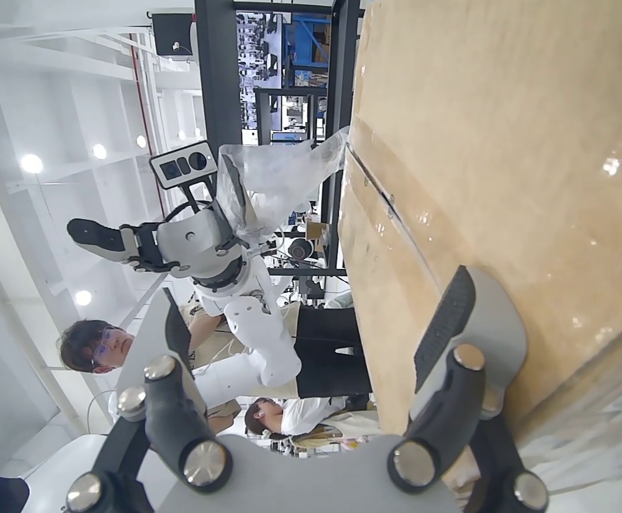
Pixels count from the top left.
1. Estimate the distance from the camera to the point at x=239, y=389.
59.9 cm.
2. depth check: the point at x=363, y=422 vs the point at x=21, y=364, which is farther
The point at x=21, y=364.
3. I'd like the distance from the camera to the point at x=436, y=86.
11.9 cm.
